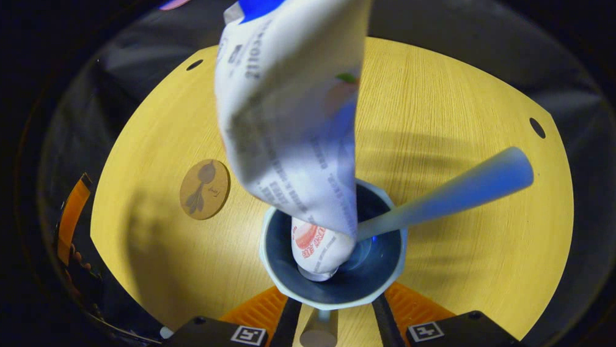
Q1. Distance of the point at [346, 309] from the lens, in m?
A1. 0.137 metres.

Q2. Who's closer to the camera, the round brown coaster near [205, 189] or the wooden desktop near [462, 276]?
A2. The wooden desktop.

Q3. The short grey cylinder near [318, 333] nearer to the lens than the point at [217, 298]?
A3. Yes.

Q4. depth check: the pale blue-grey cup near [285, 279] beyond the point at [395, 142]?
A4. No.

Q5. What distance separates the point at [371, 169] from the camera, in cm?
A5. 18.8 centimetres.

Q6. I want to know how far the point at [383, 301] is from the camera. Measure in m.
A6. 0.083 metres.

